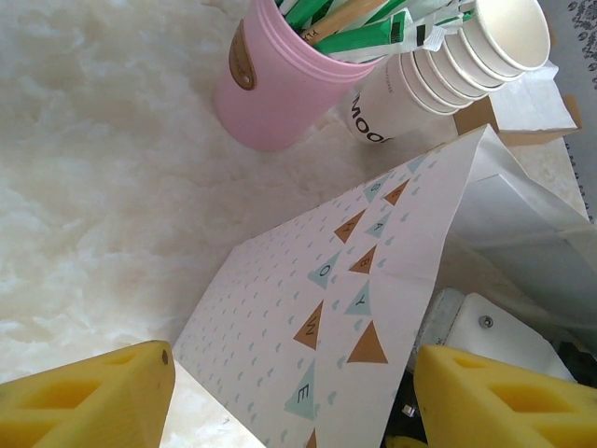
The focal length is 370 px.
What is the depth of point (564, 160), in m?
0.627
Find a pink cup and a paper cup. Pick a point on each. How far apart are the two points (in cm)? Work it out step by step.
Pink cup: pixel (278, 84), depth ≈ 28.1 cm
Paper cup: pixel (506, 33), depth ≈ 28.6 cm
Gap in the image plane ≈ 18.5 cm
Depth gap = 28.6 − 28.1 = 0.5 cm
Distance = √(gap in the image plane² + depth gap²) = √(18.5² + 0.5²) = 18.5 cm
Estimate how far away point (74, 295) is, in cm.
28.9
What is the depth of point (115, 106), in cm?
33.1
